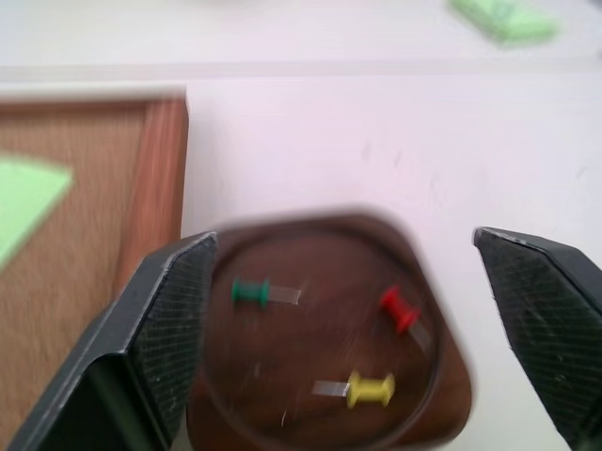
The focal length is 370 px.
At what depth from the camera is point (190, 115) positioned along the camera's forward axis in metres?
0.206

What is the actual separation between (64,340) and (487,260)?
12.7 centimetres

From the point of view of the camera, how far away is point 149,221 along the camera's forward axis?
0.143 metres

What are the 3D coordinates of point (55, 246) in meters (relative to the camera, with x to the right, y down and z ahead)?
(-0.089, 0.008, 0.136)

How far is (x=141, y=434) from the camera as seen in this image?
62 mm

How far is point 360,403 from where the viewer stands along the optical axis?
11.3 centimetres

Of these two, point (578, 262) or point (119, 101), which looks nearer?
point (578, 262)

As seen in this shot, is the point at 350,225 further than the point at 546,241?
Yes

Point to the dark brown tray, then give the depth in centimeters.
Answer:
[310, 352], 12.2 centimeters

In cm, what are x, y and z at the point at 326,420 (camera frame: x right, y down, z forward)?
(0.9, 5.9, 11.0)

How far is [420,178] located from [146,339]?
16.6cm

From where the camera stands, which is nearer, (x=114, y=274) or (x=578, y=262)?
(x=578, y=262)

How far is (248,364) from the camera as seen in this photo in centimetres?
11.9

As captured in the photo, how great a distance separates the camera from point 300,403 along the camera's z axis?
11.2 centimetres

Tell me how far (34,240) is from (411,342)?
0.142 metres

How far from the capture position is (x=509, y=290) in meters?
0.085

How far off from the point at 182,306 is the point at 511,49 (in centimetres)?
33.5

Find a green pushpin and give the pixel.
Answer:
[249,292]

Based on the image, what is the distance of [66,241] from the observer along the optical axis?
138mm
